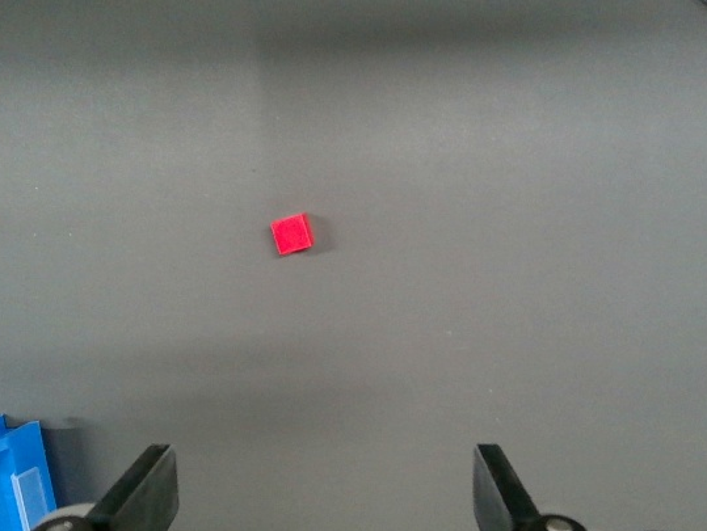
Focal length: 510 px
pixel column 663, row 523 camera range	60.7 cm
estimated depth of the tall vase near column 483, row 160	not in the image
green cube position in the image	not in this picture
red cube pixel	column 291, row 235
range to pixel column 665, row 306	57.5 cm
